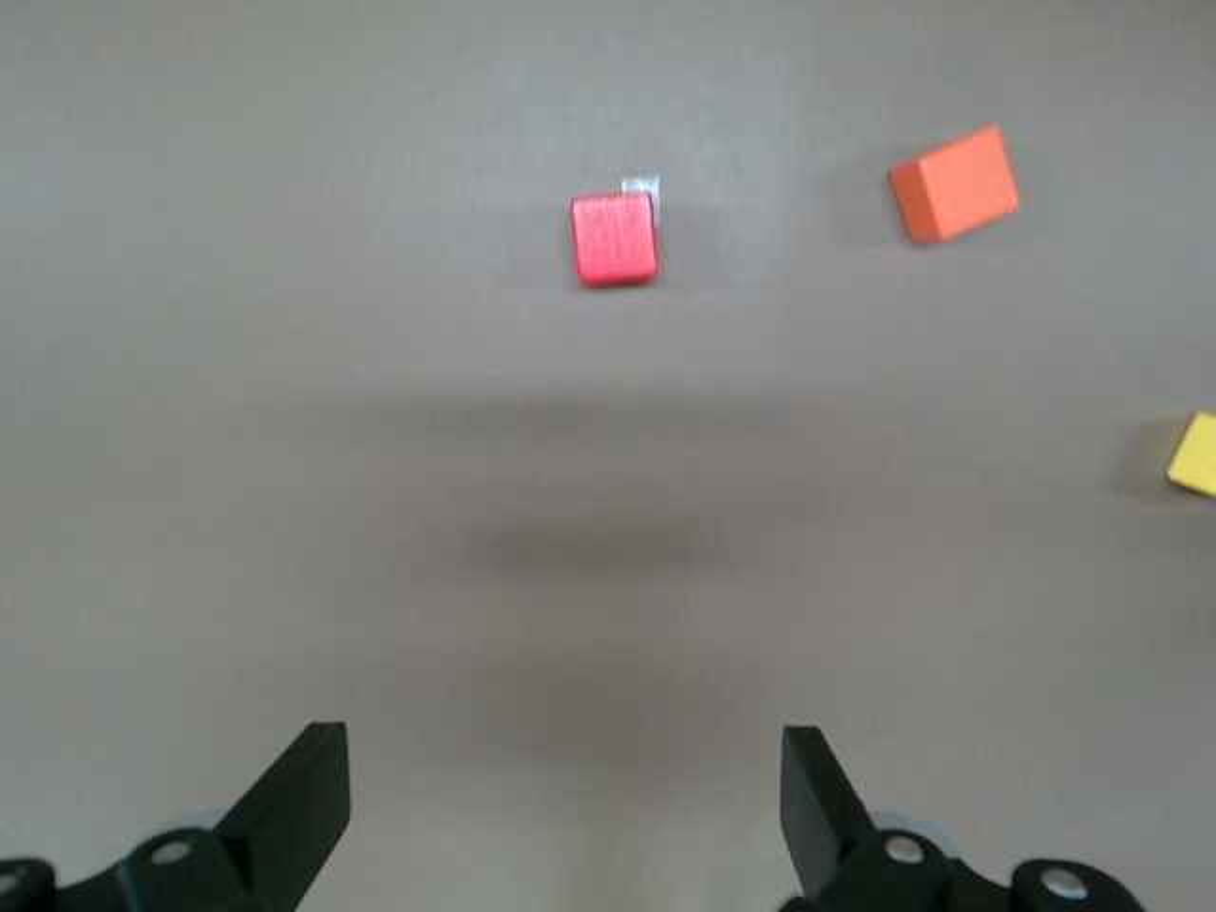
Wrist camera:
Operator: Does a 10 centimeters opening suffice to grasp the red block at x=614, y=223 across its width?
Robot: Yes.
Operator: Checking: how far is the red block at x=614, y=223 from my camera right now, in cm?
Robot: 44.1
